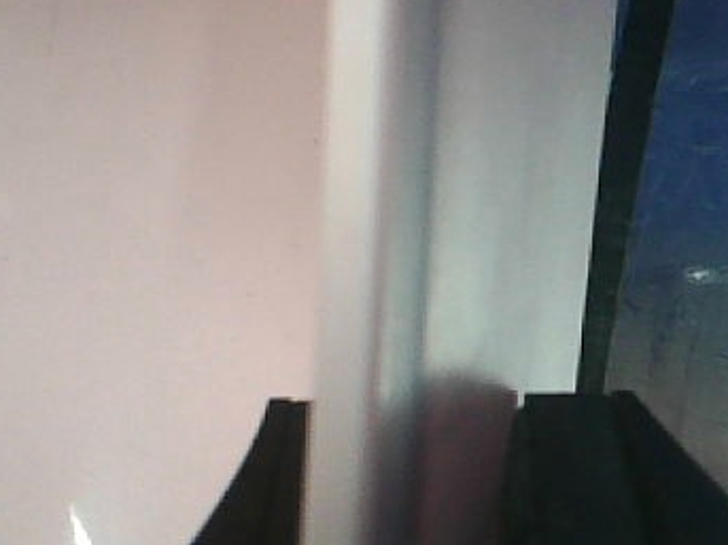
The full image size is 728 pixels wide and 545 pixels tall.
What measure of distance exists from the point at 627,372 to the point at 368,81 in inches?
9.80

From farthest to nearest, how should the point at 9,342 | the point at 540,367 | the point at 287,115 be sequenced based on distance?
1. the point at 9,342
2. the point at 287,115
3. the point at 540,367

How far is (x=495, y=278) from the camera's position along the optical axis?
113mm

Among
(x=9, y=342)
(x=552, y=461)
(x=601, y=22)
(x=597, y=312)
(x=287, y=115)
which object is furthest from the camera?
(x=597, y=312)

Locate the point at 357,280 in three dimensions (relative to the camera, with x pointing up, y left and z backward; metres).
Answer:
(-0.001, 0.000, -0.078)

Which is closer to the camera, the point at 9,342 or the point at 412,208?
the point at 412,208

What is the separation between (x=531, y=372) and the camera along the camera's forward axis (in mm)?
134

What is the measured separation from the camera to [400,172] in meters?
0.079

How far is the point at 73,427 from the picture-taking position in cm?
20.6

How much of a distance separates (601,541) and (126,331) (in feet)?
0.434

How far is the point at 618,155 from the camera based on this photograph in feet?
1.101

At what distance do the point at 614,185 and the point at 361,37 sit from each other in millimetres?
269

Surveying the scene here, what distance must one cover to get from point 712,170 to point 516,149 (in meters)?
0.224

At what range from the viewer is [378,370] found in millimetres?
78

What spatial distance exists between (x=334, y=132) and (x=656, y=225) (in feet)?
0.864

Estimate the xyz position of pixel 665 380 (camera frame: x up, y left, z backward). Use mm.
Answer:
(-32, -87, -303)

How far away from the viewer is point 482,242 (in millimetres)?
106

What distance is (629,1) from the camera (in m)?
0.360

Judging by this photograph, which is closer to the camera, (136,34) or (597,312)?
(136,34)

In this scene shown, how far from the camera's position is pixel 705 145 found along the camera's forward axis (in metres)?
0.326

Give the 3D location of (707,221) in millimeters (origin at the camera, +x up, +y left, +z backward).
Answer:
(15, -106, -316)

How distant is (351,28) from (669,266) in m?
0.258

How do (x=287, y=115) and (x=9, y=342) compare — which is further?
(x=9, y=342)
